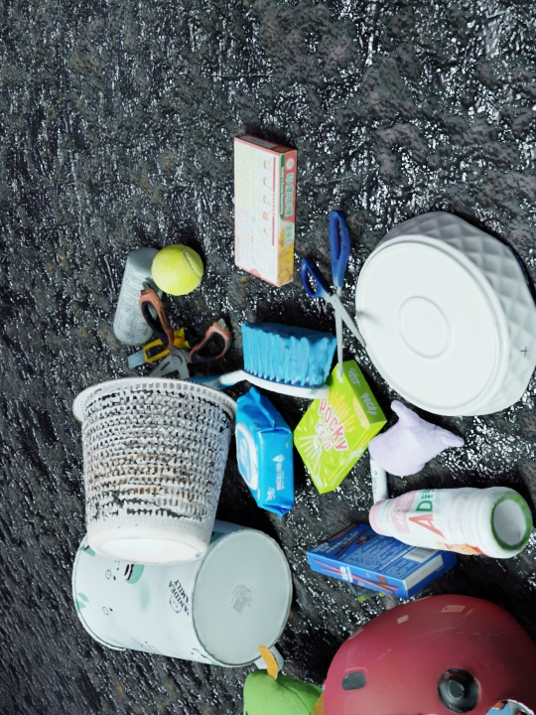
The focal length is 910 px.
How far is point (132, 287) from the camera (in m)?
1.239
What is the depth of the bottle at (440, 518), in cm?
95.0
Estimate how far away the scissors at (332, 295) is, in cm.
94.7
